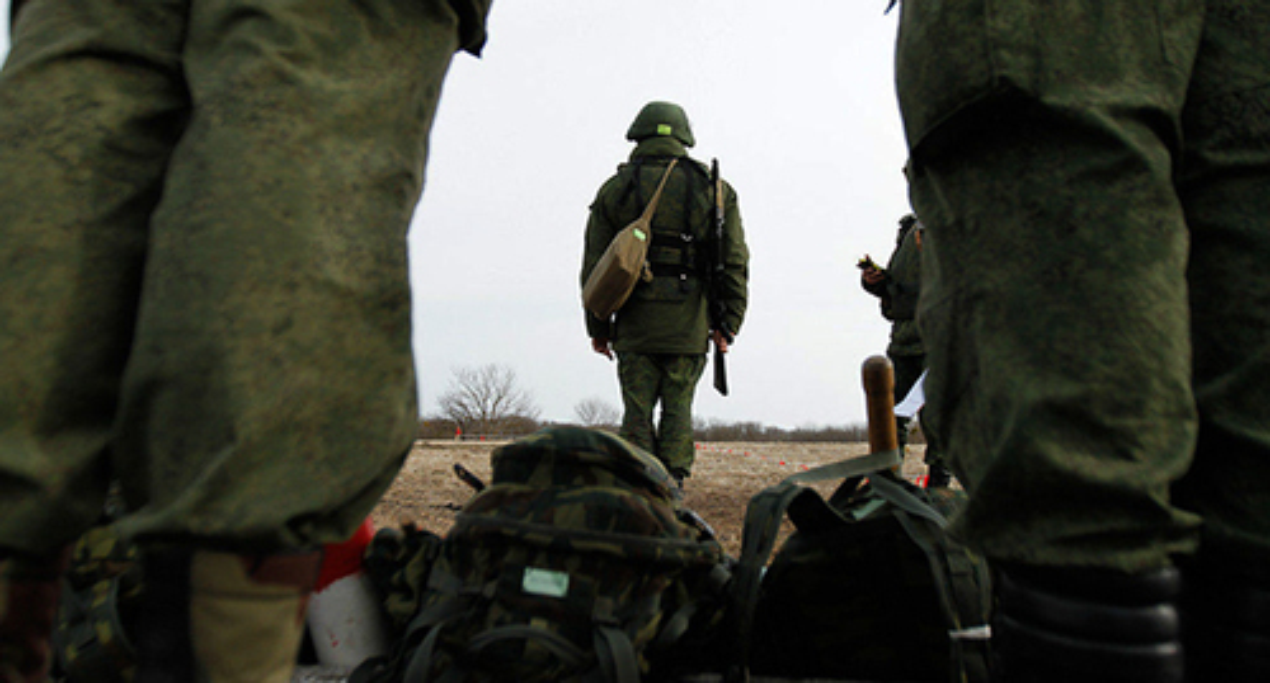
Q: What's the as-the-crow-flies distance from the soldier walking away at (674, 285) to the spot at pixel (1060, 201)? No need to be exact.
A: 2.5 m
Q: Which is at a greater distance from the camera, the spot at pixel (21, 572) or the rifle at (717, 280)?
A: The rifle at (717, 280)
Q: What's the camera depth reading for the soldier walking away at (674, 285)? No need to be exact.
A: 3.6 m
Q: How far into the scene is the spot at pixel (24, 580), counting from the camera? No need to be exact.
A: 1.2 m
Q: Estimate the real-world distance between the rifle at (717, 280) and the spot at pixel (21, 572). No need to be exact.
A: 2.9 m
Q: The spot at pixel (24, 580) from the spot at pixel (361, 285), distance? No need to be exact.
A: 0.6 m
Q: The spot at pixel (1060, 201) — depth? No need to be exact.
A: 1.2 m
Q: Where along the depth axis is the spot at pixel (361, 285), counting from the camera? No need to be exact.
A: 1.2 m
